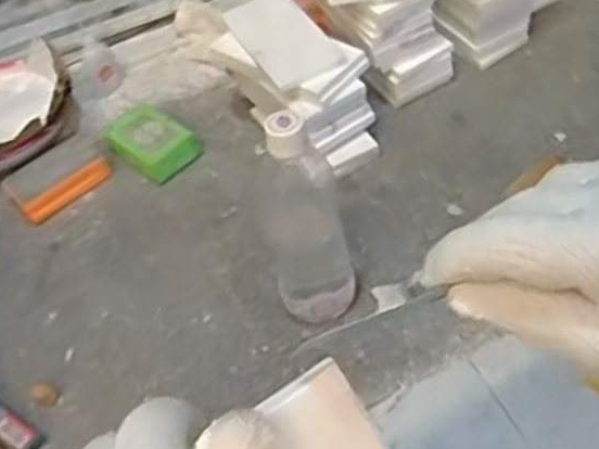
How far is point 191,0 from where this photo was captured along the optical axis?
107.9 centimetres

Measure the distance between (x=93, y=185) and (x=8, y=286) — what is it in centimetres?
14.0

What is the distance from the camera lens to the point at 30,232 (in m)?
0.891

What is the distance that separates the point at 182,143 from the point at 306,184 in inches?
9.65

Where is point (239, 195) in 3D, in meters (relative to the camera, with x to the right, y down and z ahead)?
(-0.064, -0.032, 0.922)

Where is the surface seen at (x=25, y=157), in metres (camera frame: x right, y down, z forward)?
(-0.310, -0.078, 0.993)

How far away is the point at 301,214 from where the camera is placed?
0.708 m

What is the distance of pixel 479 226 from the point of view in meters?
0.300

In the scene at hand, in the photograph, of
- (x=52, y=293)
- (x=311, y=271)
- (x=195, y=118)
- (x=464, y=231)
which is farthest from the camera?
(x=195, y=118)

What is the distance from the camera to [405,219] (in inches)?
32.15

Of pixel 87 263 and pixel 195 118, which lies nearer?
pixel 87 263

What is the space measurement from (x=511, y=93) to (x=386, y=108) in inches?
5.51

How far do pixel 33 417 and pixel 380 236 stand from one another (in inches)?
13.27

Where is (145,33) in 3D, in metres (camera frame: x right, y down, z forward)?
(-0.194, -0.245, 1.082)

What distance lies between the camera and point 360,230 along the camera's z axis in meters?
0.802

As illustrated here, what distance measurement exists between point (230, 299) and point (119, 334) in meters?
0.107

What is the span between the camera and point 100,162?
93.3cm

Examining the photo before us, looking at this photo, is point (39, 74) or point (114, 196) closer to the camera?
point (114, 196)

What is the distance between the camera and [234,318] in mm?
770

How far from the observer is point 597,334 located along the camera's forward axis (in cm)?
28.7

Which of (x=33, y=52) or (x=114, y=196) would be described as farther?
(x=33, y=52)

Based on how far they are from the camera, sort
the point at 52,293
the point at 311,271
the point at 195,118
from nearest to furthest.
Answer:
the point at 311,271
the point at 52,293
the point at 195,118

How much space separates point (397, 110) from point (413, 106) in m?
0.019
